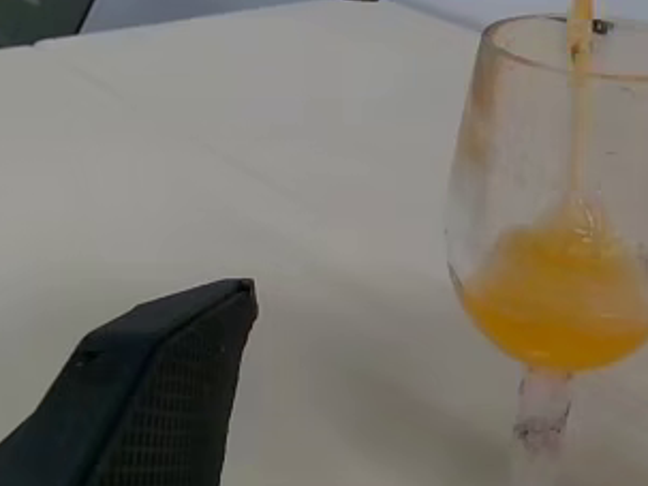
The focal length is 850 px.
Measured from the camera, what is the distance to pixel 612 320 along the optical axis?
0.204 metres

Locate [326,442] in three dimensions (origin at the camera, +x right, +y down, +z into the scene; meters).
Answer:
(0.002, 0.075, 0.321)

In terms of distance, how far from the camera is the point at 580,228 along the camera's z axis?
7.75 inches

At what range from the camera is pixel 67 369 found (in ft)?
0.252

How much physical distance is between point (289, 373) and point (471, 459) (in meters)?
0.086

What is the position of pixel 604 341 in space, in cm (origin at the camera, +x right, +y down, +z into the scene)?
(7.2, 2.5, 20.9)

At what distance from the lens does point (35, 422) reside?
7.0 centimetres

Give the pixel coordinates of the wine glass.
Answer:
(567, 311)

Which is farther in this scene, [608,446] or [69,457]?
[608,446]

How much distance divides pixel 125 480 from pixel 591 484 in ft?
0.855

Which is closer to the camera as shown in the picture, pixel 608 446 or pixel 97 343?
pixel 97 343

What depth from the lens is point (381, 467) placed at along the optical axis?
0.309 meters

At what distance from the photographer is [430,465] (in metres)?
0.308

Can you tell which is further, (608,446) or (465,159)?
(608,446)

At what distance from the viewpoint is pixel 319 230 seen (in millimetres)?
463

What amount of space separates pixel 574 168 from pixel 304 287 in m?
0.233

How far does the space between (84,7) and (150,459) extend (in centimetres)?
92.7

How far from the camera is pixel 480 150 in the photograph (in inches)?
8.05
